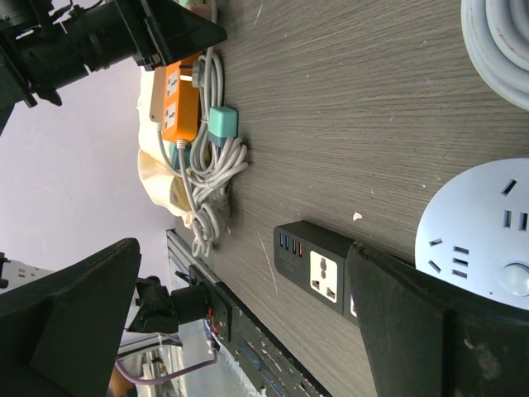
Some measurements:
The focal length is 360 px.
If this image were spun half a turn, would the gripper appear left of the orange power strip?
yes
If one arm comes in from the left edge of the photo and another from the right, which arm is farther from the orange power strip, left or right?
right
